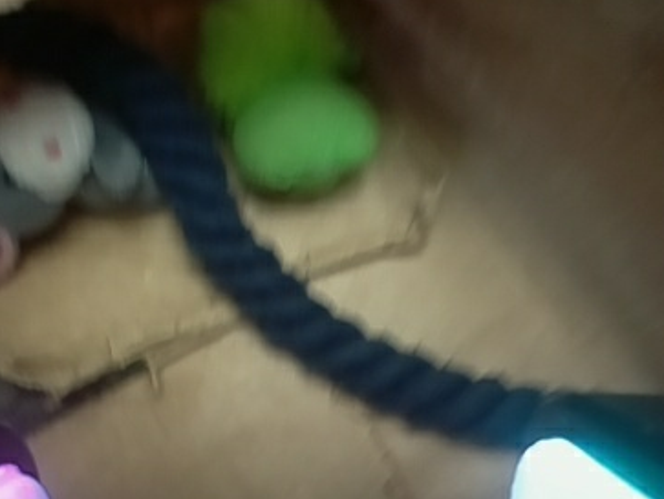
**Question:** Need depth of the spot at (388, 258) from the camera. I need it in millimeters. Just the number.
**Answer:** 180

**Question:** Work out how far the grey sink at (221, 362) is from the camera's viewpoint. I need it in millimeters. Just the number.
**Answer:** Not in view.

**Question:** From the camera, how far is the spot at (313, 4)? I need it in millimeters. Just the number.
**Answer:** 162

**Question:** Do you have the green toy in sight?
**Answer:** Yes.

